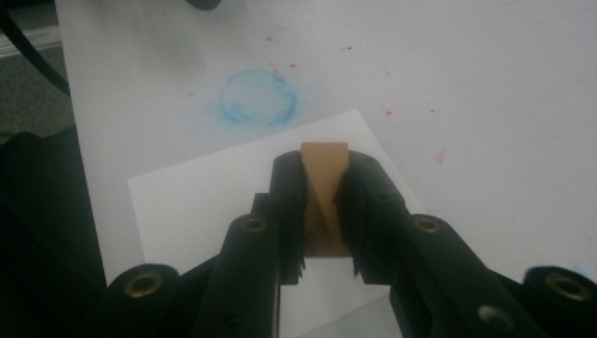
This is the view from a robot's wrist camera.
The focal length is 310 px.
camera depth of the point at x=71, y=89: 18.5 cm
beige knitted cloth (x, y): Not found
measured distance the point at x=506, y=257 to the point at x=300, y=204: 15.2 cm
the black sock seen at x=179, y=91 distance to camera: No black sock in view
tan wooden stamp block pixel: x=323, y=202
